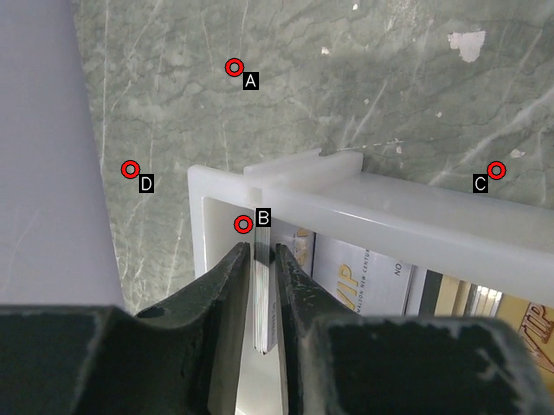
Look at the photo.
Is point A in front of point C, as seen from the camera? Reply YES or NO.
NO.
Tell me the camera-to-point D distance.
Roughly 31.2 centimeters.
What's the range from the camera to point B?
Roughly 15.4 centimeters.
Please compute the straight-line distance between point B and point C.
Roughly 10.8 centimeters.
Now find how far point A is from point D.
Roughly 16.1 centimeters.
